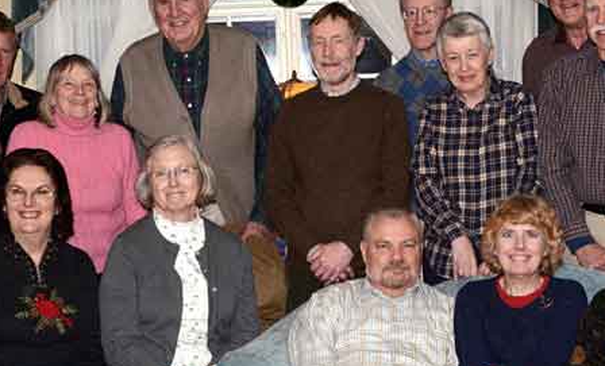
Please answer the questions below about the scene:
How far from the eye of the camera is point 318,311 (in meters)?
3.58

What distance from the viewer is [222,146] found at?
13.7ft

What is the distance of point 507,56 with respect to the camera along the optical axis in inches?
238

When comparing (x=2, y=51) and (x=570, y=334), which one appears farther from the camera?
(x=2, y=51)

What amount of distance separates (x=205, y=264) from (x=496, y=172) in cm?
99

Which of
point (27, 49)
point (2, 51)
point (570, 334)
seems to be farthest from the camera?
point (27, 49)

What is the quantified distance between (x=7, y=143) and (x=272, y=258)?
40.3 inches

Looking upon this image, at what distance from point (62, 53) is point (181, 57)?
6.69 feet

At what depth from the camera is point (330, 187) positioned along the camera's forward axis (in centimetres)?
389

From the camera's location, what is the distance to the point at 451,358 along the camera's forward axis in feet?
11.5

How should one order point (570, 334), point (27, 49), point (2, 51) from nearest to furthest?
point (570, 334), point (2, 51), point (27, 49)

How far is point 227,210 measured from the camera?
13.8 feet

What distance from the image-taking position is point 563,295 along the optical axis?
342 centimetres

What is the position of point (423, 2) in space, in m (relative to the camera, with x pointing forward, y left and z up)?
(4.16, -0.44, 0.66)

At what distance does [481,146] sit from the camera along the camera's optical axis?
12.3 feet

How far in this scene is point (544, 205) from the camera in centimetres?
344

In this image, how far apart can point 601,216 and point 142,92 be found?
5.54 feet

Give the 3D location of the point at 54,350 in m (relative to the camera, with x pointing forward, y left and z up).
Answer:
(3.51, 0.75, -0.51)

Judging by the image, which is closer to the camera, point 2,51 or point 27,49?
point 2,51

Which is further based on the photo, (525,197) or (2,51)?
(2,51)

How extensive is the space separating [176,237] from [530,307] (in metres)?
1.13

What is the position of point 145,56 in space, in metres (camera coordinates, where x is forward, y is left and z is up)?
(4.22, 0.57, 0.46)

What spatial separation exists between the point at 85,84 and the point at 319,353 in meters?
1.24
